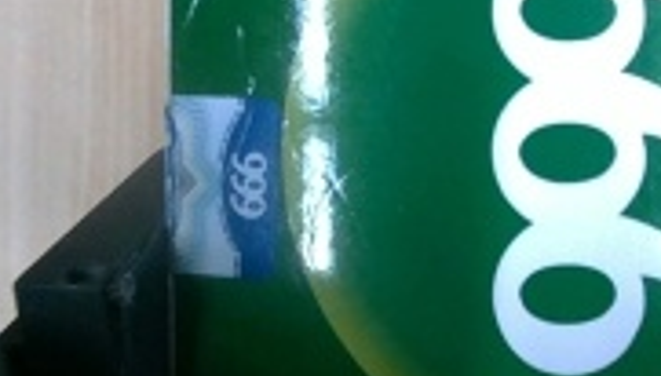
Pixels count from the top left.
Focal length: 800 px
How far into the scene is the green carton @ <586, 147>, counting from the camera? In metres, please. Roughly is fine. 0.06 m
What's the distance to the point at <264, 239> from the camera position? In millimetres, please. 64 mm
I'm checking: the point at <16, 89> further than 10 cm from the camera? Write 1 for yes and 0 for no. 1
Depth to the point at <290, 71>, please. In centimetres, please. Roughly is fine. 6 cm
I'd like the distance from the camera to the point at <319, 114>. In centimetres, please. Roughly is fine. 6 cm
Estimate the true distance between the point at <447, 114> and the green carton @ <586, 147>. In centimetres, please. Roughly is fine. 1 cm
